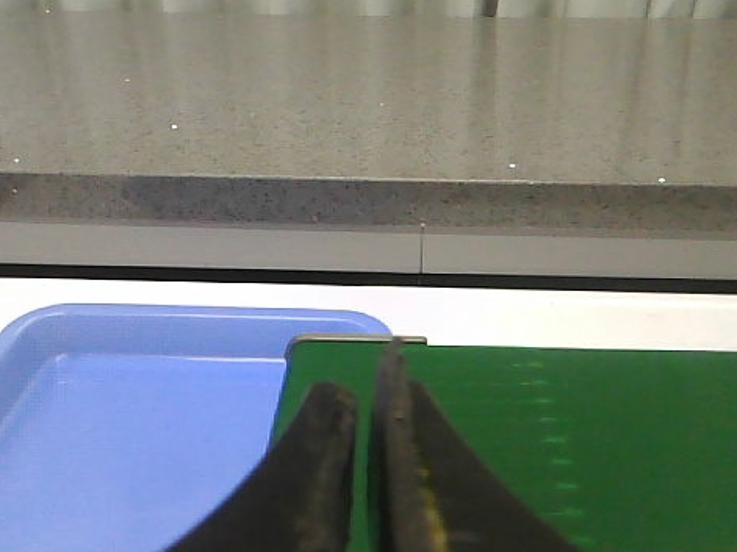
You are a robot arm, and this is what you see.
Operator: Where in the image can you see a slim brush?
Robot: I can't see the slim brush here.
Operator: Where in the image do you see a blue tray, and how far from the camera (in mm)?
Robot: (72, 448), 458 millimeters
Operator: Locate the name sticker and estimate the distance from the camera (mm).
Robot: I can't see the name sticker here.
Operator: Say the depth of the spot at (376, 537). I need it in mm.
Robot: 101 millimeters
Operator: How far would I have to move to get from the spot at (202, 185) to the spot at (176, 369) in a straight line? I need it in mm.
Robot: 151 millimeters
